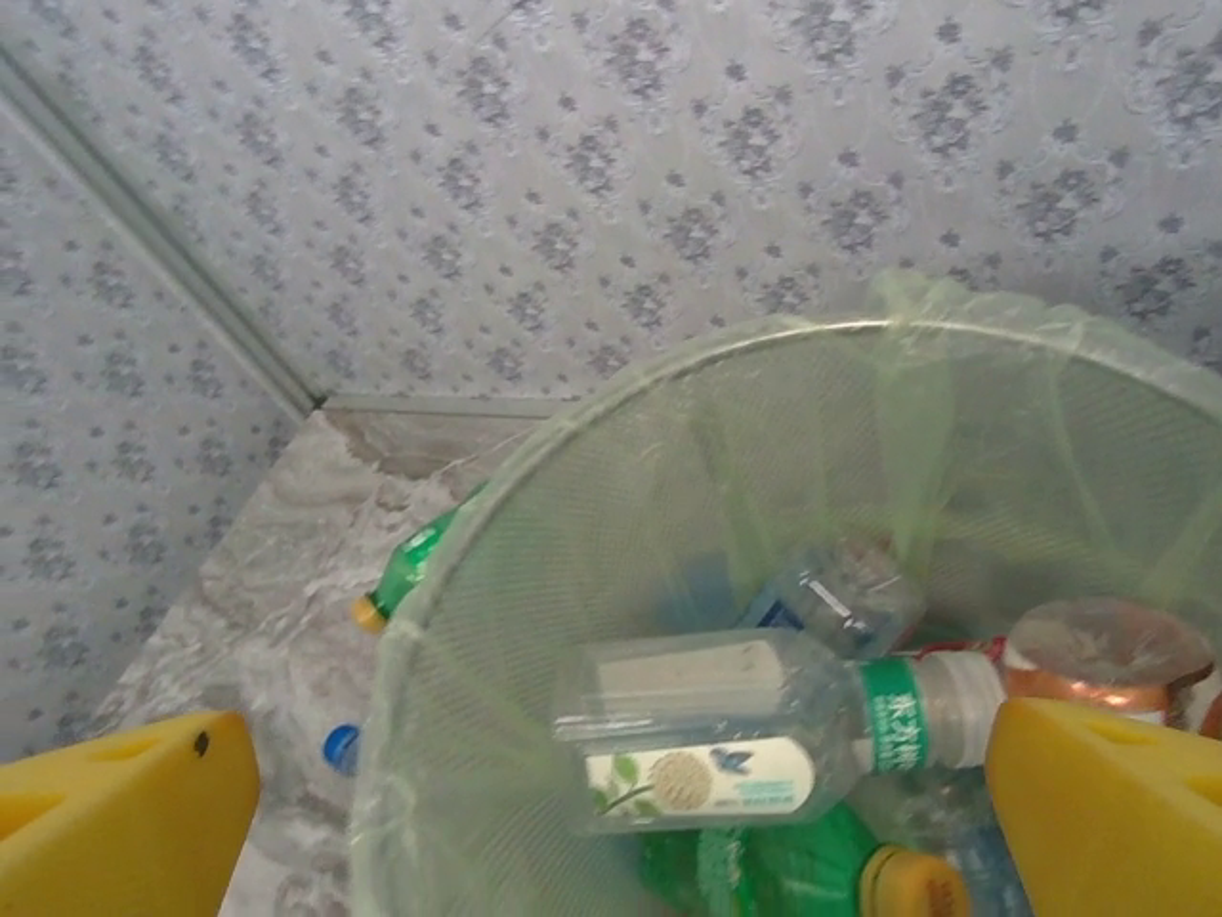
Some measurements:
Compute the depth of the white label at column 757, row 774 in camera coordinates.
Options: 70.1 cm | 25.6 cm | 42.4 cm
25.6 cm
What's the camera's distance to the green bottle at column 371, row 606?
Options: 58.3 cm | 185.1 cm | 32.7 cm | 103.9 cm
58.3 cm
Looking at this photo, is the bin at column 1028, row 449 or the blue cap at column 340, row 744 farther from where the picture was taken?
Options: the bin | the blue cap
the blue cap
